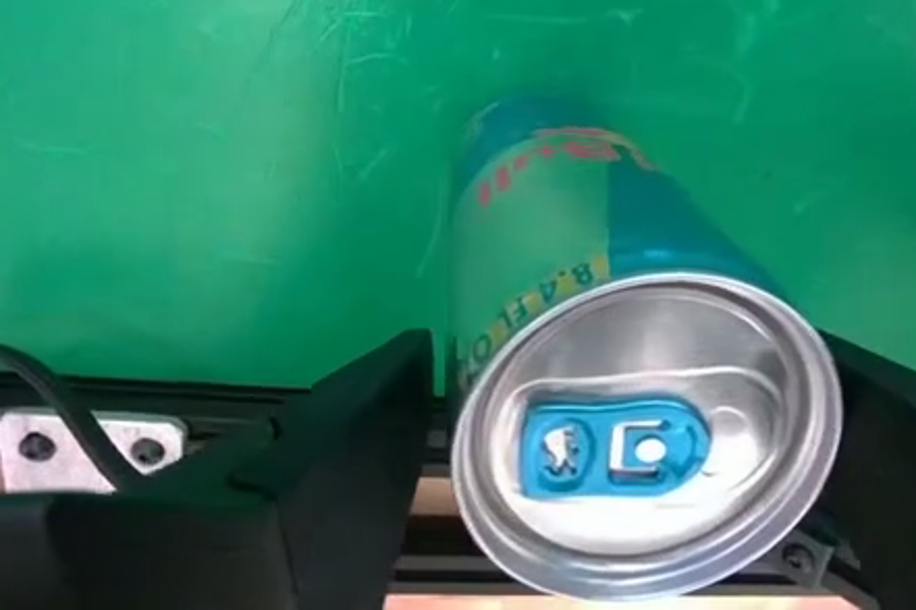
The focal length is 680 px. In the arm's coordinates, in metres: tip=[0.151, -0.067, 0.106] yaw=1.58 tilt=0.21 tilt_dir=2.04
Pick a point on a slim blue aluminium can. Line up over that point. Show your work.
Slim blue aluminium can: at (607, 384)
Spot straight below the gripper: (613, 360)
Offset right in the image ≈ -0.006 m
Offset up in the image ≈ 0.005 m, after correcting for the viewing angle (in raw pixels, the point is below the landing spot)
Image right, in the arm's axes = (cos(yaw), sin(yaw)) = (cos(1.58), sin(1.58)) = (-0.009, 1.000)
Image up, in the arm's axes = (-sin(yaw), cos(yaw)) = (-1.000, -0.009)
Move = offset right * image right + offset up * image up = -0.006 * (-0.009, 1.000) + 0.005 * (-1.000, -0.009) = (-0.005, -0.006) m
New position = tip + move = (0.151, -0.067) + (-0.005, -0.006) = (0.146, -0.073) m
Distance to move = sqrt((-0.005)^2 + (-0.006)^2) = 0.008 m
Lined up before moving (within 0.02 m)? 0.008 < 0.02, so yes
